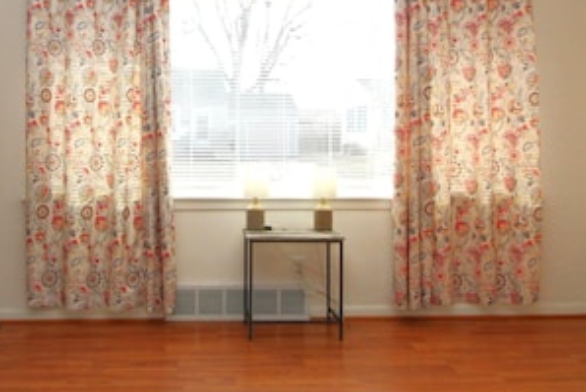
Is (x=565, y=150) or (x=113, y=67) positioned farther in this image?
(x=565, y=150)

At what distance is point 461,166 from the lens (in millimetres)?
3902

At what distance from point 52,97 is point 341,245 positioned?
6.47 feet

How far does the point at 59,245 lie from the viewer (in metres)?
3.49

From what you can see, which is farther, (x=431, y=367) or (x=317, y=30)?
(x=317, y=30)

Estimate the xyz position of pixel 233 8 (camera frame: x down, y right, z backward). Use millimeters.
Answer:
(-1208, -394, -3683)

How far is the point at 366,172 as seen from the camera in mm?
3937

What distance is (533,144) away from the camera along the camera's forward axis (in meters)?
3.94

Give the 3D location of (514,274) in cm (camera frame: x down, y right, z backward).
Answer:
(48, 136, -402)

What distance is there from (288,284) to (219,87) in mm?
1325

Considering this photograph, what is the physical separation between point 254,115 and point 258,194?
55 cm

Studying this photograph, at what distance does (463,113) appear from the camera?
3.86 m

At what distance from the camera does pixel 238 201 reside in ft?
12.3

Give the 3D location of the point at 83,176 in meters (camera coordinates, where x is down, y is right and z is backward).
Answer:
(-0.12, -1.29, -3.47)

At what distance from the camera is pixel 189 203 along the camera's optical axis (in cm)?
369

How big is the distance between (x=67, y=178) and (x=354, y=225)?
183 cm

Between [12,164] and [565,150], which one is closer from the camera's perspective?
[12,164]

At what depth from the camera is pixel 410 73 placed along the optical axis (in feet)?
12.3

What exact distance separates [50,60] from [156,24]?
27.1 inches

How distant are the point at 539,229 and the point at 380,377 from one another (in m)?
1.67

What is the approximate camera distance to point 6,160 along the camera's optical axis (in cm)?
345
